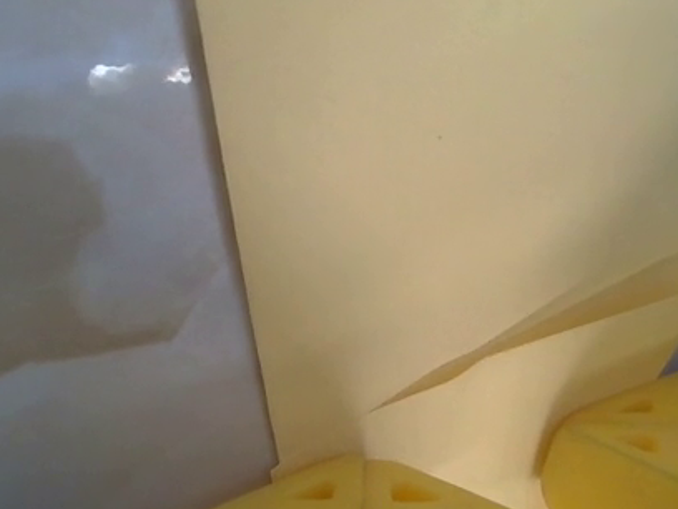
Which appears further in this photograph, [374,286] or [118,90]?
[374,286]

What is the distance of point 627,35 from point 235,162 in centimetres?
6.8

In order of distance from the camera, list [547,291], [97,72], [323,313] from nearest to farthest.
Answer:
[97,72] → [323,313] → [547,291]

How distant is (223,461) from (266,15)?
2.10 inches

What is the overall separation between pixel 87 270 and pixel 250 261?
0.71 inches

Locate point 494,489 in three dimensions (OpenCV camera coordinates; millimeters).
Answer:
(27, 40, 110)

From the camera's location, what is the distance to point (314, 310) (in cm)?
8.3

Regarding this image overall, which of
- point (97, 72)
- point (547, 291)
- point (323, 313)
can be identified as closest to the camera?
point (97, 72)

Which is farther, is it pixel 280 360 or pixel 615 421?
pixel 615 421

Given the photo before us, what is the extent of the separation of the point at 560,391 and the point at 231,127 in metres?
0.07

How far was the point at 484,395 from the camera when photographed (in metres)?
0.10

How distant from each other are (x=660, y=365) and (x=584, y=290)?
31mm

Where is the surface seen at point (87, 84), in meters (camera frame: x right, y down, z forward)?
(-0.024, -0.016, 0.064)

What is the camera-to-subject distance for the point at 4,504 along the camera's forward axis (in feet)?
0.23

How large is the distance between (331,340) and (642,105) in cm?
6.6

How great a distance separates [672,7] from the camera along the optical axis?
0.10 m

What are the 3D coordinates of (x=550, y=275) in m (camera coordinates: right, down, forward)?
(0.034, 0.003, 0.105)

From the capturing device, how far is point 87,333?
0.228ft

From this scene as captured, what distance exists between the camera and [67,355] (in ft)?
0.23

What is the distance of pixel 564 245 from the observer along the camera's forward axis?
0.344 ft

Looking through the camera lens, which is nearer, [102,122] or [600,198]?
[102,122]

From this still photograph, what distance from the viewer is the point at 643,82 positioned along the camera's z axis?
0.11 metres

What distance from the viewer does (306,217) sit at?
8.0 cm
